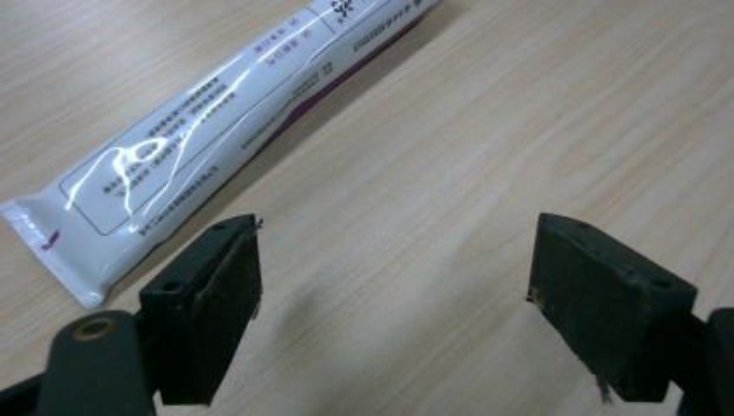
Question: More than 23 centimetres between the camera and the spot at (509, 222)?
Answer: No.

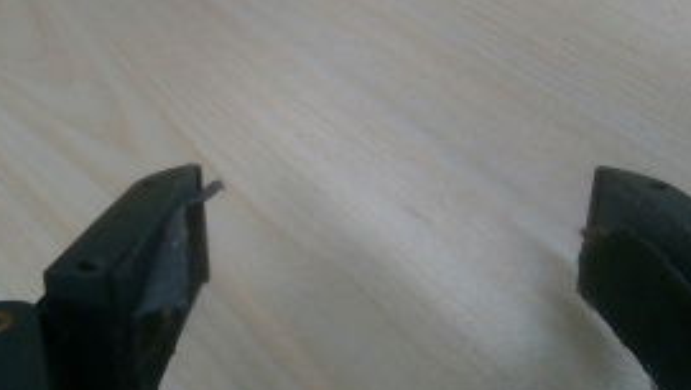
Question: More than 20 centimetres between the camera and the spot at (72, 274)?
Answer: No.

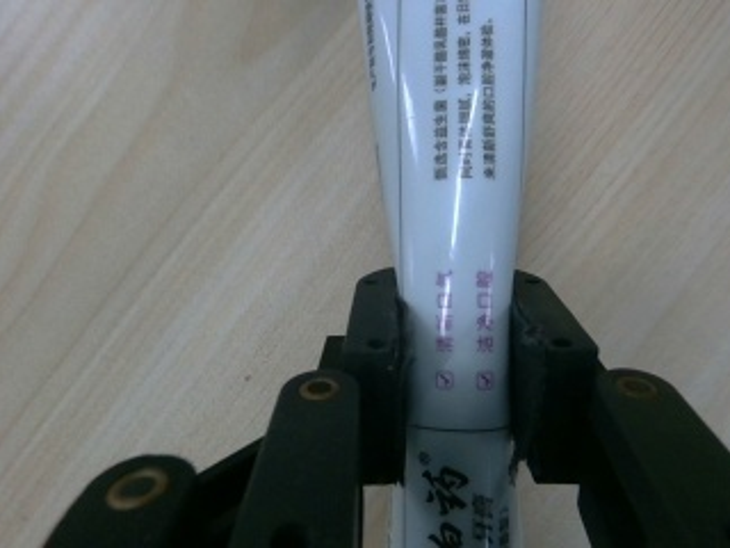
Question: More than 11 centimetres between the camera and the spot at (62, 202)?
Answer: Yes.

